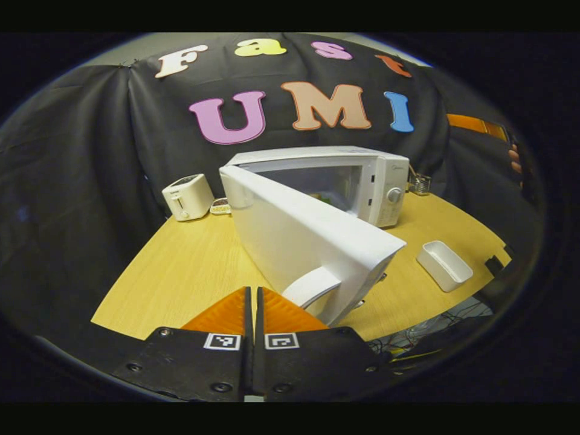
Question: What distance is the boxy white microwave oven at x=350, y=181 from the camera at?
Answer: 50 cm

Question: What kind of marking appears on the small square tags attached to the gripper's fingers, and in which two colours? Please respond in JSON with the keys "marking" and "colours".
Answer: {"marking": "blocky fiducial marker pattern", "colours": ["black", "white"]}

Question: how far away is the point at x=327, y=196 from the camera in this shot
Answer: 63 cm

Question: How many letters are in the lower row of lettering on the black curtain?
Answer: There are three letters in the lower row.

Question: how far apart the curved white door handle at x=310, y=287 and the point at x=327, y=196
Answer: 53 cm

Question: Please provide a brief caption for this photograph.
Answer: Gripper facing an open kitchen appliance

